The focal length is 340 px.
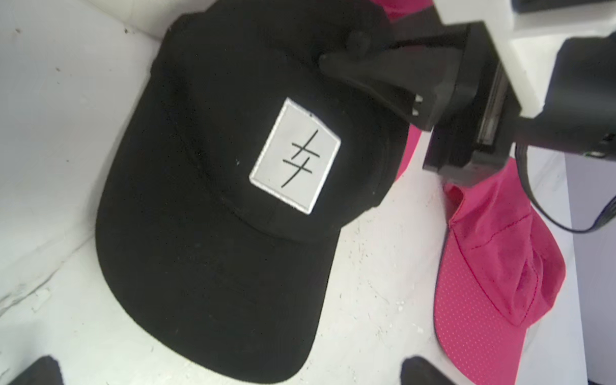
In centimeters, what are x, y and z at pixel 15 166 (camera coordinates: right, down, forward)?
(-14.4, -1.2, 14.3)

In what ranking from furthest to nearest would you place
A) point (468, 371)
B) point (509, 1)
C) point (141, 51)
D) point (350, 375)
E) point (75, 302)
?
point (468, 371), point (350, 375), point (141, 51), point (75, 302), point (509, 1)

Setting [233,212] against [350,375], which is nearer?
[233,212]

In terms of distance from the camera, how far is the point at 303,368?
260 millimetres

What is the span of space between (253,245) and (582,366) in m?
0.632

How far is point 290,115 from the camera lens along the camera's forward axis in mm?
196

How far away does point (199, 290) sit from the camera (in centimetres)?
19.6

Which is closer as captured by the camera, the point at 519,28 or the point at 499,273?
the point at 519,28

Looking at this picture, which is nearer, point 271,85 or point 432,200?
point 271,85

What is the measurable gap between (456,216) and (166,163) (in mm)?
302

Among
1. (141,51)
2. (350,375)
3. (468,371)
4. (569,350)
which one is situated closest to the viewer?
(141,51)

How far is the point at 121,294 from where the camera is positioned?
172 mm

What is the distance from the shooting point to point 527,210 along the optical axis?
0.406 meters

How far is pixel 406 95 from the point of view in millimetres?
202

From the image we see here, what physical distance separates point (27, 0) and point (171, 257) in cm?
14.9

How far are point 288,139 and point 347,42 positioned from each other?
60 mm

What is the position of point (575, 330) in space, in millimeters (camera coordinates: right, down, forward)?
(382, 190, 611)

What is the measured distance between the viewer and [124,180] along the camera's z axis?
0.172m

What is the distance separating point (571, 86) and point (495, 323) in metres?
0.277

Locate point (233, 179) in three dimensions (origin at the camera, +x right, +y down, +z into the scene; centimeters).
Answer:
(-4.3, -0.7, 18.7)

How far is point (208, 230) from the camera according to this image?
0.642 feet

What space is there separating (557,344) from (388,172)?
0.480 meters

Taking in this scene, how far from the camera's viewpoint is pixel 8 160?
0.141 metres
